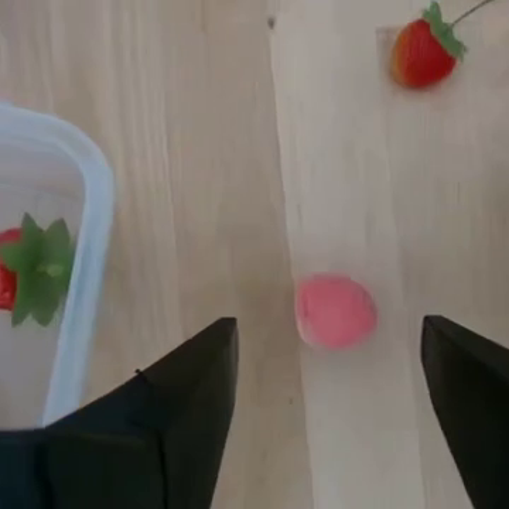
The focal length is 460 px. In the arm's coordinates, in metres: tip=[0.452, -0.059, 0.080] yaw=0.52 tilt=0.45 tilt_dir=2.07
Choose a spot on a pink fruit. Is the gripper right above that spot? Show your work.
Pink fruit: pixel (335, 310)
Spot straight below the gripper: (312, 320)
Gap right in the picture ≈ 0.009 m
Gap up in the picture ≈ 0.004 m
Picture right, in the arm's axes = (cos(yaw), sin(yaw)) = (cos(0.52), sin(0.52)) = (0.868, 0.497)
Picture up, in the arm's axes = (-sin(yaw), cos(yaw)) = (-0.497, 0.868)
Move = gap right × picture right + gap up × picture up = 0.009 × (0.868, 0.497) + 0.004 × (-0.497, 0.868) = (0.006, 0.008) m
Target = tip + move = (0.452, -0.059) + (0.006, 0.008) = (0.458, -0.051) m
Distance to move = √(0.006² + 0.008²) = 0.010 m
Lined up (within 0.02 m)? 0.010 < 0.02, so yes
